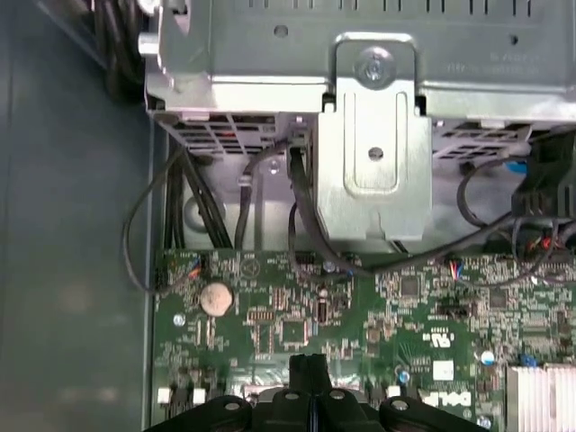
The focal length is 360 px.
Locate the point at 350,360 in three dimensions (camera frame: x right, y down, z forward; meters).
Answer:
(0.041, 0.089, 0.227)

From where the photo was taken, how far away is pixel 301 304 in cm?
22.8

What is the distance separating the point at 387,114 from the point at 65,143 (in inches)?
5.14

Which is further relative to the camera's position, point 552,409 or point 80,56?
point 552,409

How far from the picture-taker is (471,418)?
8.96 inches

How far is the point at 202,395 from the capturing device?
0.207m

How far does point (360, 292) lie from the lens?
0.229m

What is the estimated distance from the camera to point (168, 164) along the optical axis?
21.1 cm

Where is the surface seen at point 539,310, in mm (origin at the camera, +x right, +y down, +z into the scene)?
(165, 59, 231)

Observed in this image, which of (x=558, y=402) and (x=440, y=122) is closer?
(x=440, y=122)

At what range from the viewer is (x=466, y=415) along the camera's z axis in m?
0.228

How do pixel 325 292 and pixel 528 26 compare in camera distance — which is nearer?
pixel 528 26

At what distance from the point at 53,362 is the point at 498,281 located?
247 mm

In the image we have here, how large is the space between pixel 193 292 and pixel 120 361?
0.188 ft

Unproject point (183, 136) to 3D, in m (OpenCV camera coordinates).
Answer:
(-0.056, -0.046, 0.193)

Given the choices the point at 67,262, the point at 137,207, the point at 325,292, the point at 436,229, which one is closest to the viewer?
the point at 67,262

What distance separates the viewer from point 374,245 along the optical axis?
0.792ft

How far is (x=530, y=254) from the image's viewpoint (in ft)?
0.740

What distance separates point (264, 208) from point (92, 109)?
120mm

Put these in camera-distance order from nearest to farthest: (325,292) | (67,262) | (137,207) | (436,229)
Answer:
(67,262) → (137,207) → (325,292) → (436,229)

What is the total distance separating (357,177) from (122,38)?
107 mm

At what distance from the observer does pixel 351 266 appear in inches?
7.43

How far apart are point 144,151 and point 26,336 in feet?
0.402
